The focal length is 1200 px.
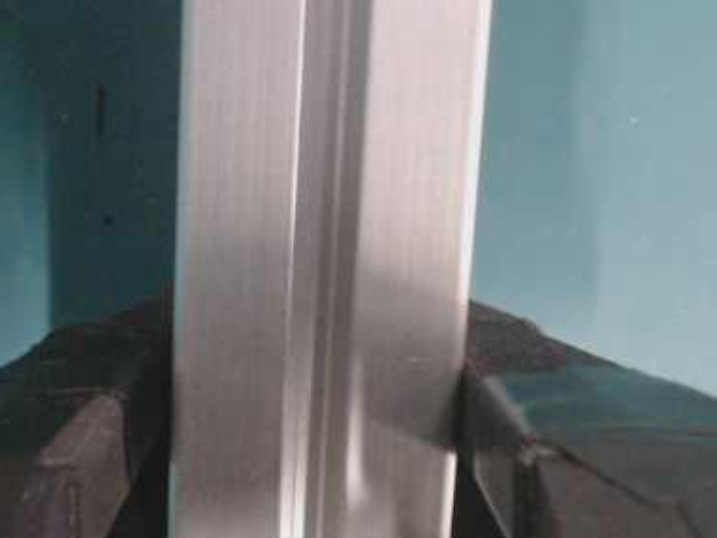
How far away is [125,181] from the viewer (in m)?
0.161

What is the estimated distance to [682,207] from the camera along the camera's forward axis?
0.556 ft

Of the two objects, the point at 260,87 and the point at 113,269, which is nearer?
the point at 260,87

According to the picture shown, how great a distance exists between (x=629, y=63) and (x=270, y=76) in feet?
0.221

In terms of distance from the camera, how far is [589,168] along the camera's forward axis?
0.168 m

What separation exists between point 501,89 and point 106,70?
5.4 cm

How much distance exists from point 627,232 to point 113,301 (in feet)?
0.237

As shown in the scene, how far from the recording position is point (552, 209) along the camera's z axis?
16.8cm

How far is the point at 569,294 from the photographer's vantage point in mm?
171

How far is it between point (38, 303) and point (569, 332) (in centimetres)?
7.5

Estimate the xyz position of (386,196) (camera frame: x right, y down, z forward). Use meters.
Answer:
(0.003, -0.007, 0.119)

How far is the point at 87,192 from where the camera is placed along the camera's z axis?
0.161 meters

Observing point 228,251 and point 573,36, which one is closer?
point 228,251

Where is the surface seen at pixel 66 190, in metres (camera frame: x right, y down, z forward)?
(-0.040, -0.011, 0.161)

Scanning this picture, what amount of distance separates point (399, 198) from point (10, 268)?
0.223 feet

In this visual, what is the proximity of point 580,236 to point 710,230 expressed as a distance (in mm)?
18

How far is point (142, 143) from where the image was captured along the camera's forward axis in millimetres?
161

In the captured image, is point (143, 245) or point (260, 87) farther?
point (143, 245)

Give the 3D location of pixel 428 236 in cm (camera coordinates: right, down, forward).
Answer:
(0.7, -0.3, 12.0)

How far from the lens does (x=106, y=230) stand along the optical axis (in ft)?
0.534

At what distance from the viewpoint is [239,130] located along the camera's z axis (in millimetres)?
117
